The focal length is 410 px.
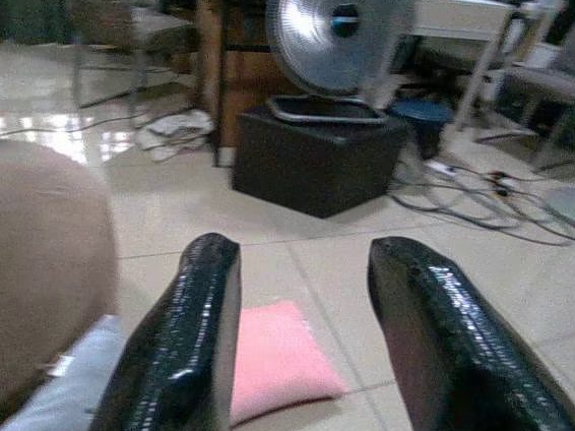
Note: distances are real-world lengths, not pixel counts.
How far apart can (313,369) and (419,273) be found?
0.814 metres

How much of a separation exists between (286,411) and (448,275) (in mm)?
857

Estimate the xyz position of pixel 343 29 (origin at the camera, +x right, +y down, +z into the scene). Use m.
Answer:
(0.163, -0.537, 1.210)

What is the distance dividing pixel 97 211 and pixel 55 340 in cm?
26.3

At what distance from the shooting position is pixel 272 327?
34.20 inches

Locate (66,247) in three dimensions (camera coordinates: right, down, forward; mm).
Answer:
(-348, 51, 641)

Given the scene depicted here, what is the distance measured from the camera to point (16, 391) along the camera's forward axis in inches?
19.60

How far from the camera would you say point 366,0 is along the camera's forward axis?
1.203 metres

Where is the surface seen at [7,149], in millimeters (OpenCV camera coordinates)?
(-593, -139, 862)

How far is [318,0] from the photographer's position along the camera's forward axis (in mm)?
1204

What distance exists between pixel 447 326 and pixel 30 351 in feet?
1.976

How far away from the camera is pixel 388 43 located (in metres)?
1.247

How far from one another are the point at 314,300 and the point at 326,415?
30.4cm

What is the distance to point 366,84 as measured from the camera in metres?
1.305

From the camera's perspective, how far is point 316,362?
84.5cm

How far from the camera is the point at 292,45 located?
1237mm

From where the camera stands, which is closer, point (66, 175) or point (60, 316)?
point (60, 316)

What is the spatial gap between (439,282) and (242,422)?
843mm

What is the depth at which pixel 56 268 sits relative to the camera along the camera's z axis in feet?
1.982
